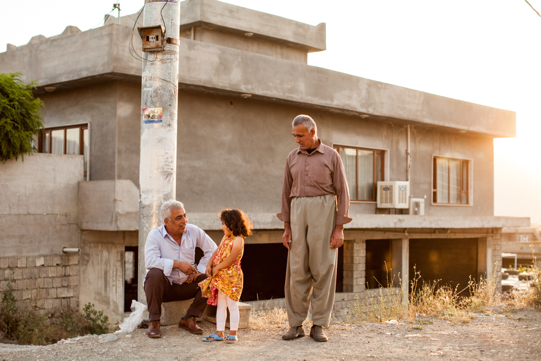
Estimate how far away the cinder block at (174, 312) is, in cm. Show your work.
Edges: (161, 305), (192, 301)
Actual size ≈ 32.9 cm
Size in the image = sqrt((192 - 161)^2 + (305 - 301)^2) = 31 px
Focal length ≈ 520 px
Distance from the camera = focal length * actual size / size in the image = 520 * 32.9 / 31 = 551.9 cm
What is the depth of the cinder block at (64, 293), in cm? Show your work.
Edges: (57, 293), (73, 293)
Actual size ≈ 30.7 cm
Size in the image = 73 - 57 = 16 px
Distance from the camera = focal length * actual size / size in the image = 520 * 30.7 / 16 = 997.8 cm
